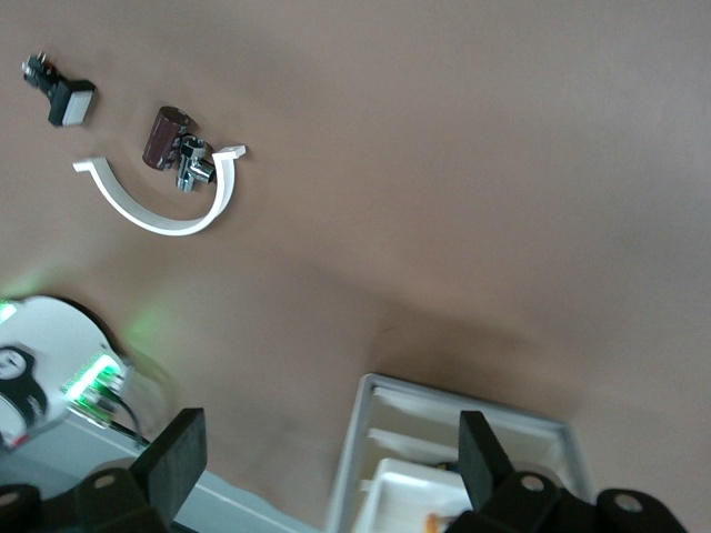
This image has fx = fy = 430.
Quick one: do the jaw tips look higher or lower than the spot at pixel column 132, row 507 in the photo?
higher

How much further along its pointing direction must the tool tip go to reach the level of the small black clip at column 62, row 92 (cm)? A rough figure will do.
around 27 cm

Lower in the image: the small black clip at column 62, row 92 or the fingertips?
the fingertips

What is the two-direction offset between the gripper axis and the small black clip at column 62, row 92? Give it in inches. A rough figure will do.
left 11 in; up 8 in

